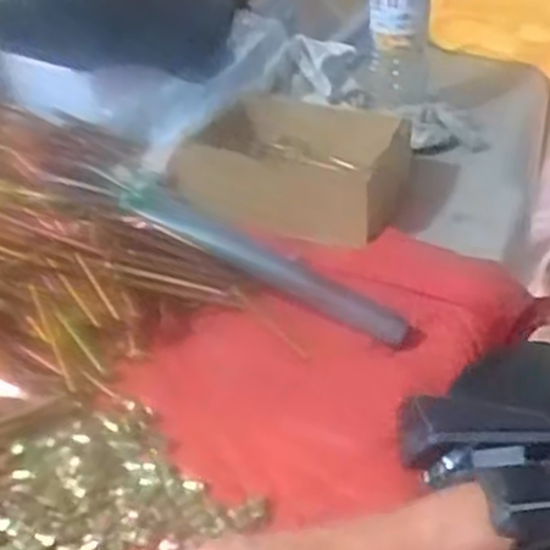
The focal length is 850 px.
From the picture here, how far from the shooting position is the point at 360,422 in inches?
21.60

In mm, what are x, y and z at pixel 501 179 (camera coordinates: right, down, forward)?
(231, -96, 870)

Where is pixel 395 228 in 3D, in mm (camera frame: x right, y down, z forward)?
(107, -40, 757)

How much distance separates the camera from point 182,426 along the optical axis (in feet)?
1.832

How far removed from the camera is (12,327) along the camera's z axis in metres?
0.625

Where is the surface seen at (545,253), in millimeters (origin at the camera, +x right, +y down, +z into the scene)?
(391, -32, 1218)

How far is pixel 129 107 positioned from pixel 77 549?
562 millimetres

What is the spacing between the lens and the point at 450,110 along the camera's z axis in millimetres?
931

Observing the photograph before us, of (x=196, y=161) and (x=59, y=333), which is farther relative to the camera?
(x=196, y=161)

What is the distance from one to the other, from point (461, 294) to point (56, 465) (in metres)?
0.325

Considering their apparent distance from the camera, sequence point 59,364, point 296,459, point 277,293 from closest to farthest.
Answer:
point 296,459 → point 59,364 → point 277,293

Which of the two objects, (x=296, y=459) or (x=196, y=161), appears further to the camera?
(x=196, y=161)

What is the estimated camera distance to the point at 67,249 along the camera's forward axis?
648 millimetres

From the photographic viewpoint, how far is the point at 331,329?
0.633 metres

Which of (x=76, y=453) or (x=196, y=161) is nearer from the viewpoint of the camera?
(x=76, y=453)

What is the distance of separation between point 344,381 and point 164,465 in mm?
141

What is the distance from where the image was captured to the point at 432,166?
84.4 cm

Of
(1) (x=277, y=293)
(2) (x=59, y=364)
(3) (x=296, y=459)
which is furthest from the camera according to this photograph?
(1) (x=277, y=293)

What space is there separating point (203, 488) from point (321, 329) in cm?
17.6

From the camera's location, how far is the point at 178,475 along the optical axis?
0.515 metres

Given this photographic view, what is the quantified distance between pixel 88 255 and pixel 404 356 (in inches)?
9.61

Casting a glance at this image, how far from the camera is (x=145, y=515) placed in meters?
0.485

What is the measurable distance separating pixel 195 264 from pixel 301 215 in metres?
0.109
